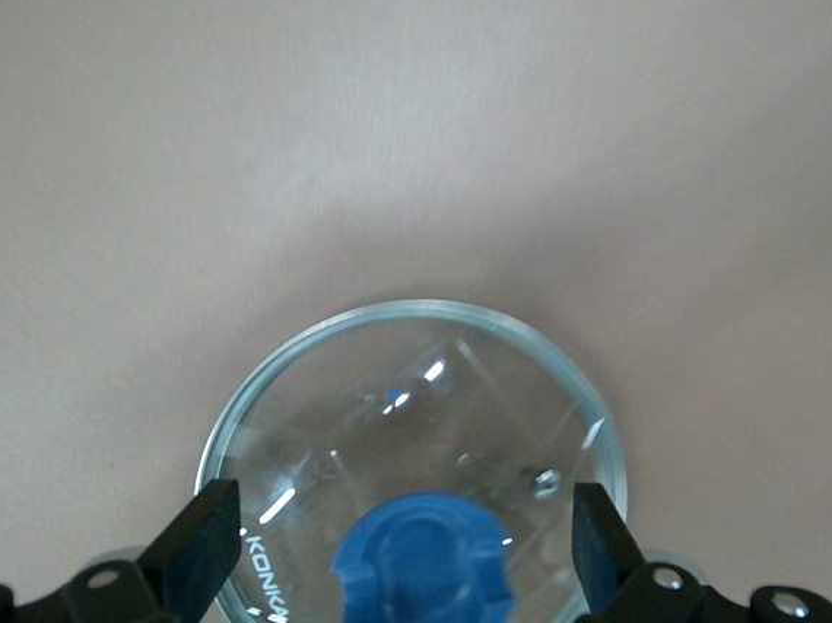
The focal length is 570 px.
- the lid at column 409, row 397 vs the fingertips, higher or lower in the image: higher
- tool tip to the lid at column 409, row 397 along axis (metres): 0.06
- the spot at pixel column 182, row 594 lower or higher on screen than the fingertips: lower
